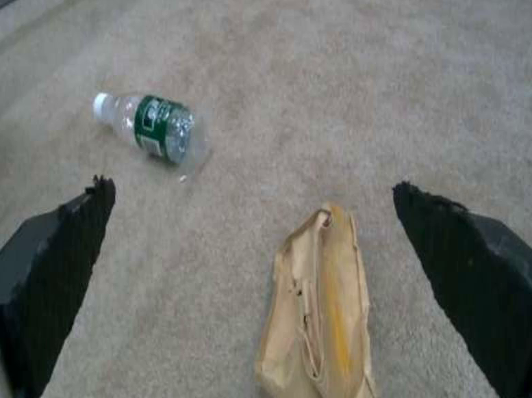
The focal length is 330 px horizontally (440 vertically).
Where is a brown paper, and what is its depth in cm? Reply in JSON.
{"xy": [313, 362], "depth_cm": 24.7}
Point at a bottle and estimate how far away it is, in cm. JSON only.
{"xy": [160, 126], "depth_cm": 42.5}
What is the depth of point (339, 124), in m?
0.50
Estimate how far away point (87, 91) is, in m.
0.57
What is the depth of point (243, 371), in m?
0.30
